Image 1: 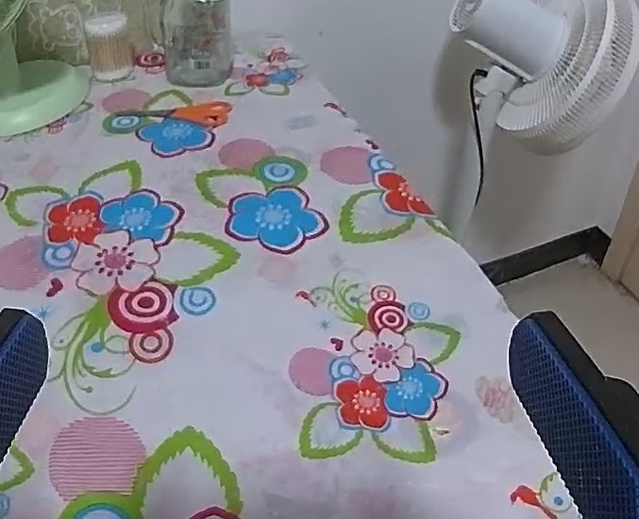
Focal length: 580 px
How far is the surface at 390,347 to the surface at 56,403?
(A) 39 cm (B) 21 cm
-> B
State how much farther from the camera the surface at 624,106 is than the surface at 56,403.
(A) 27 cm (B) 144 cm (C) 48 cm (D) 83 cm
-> D
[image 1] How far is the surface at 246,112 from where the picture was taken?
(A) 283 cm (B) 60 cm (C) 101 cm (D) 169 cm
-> B
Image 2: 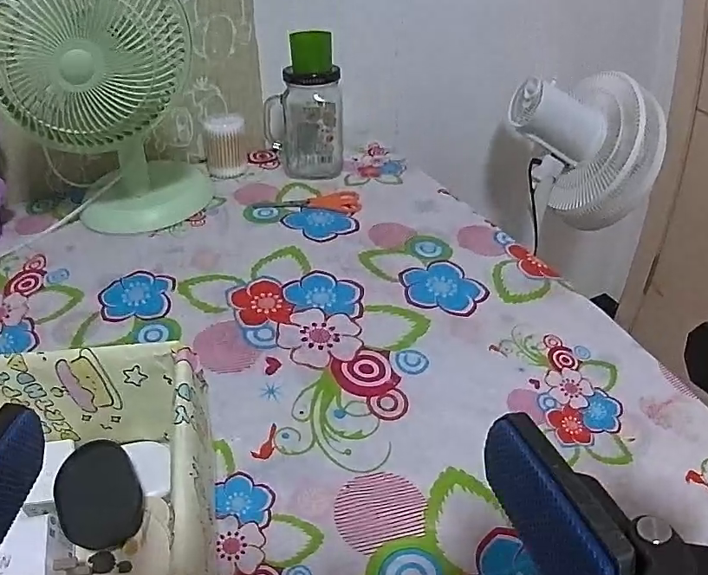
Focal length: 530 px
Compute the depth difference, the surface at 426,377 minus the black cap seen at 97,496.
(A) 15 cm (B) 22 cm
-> A
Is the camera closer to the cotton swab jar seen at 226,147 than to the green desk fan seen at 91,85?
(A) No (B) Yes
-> A
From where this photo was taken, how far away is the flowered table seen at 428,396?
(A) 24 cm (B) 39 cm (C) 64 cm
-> B
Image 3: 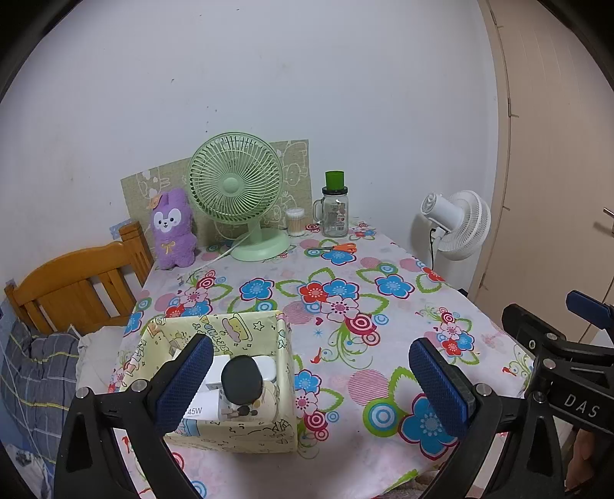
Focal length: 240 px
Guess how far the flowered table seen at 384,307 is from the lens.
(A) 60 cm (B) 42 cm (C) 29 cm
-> B
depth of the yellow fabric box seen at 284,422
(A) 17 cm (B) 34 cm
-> A
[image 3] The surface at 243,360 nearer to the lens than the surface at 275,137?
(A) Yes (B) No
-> A
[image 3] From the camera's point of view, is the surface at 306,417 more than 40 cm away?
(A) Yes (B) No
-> B
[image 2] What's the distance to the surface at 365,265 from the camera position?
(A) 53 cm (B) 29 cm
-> A
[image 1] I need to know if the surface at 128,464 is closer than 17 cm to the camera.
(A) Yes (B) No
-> B
